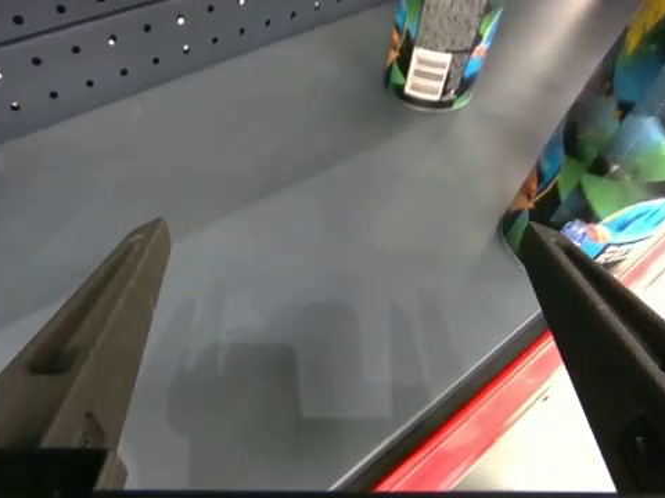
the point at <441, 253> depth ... 25.4 centimetres.
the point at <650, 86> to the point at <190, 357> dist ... 21.2 centimetres.
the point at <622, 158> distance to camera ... 18.1 centimetres.
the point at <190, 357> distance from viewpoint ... 20.8 centimetres.
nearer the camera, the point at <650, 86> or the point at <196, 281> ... The point at <650, 86>.
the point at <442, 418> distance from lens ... 20.3 centimetres.
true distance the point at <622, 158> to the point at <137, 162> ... 25.7 centimetres.
